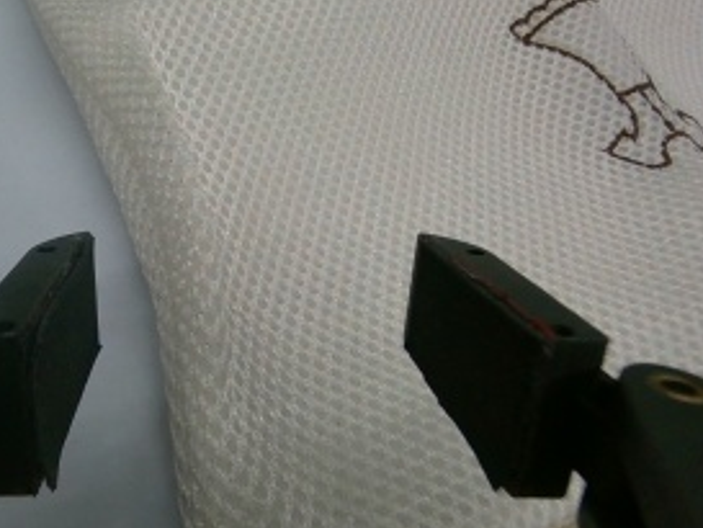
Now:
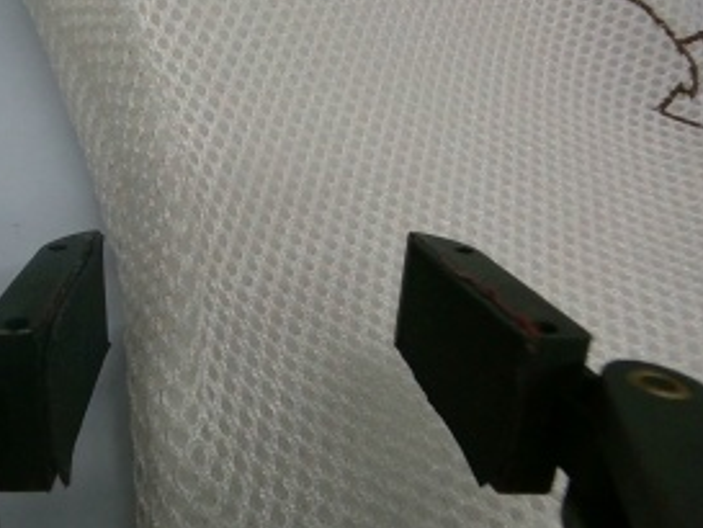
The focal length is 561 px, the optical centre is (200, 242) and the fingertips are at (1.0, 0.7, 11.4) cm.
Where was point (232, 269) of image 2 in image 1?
[249, 294]
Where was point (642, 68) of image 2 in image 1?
[590, 116]
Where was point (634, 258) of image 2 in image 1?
[592, 278]
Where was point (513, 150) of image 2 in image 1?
[484, 188]
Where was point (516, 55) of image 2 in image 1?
[482, 107]
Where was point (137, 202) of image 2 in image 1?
[169, 238]
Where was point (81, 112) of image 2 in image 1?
[115, 165]
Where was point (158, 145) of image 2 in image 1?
[186, 191]
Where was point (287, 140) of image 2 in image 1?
[290, 184]
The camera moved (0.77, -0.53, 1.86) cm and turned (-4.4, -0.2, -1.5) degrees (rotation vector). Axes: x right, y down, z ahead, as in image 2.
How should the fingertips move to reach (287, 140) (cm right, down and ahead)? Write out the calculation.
Match in image 1: (290, 184)
Lens distortion: small
Corrected for the turn = (290, 184) rotated by (4.4, 0.2, 1.5) degrees = (295, 142)
Parallax in x = 295 - 287 = 8 px, too small to triangulate
Depth ≈ 14.6 cm
Right of the camera = (x - centre x) * depth / focal length = (287 - 200) * 14.6 / 561 = 2.3 cm
Down from the camera = (y - centre y) * depth / focal length = (140 - 242) * 14.6 / 561 = -2.7 cm
Offset = (right, down, depth) - fingertips = (2.3, -2.7, 14.6) - (1.0, 0.7, 11.4) = (1.3, -3.4, 3.2) cm
Between the fingers? no
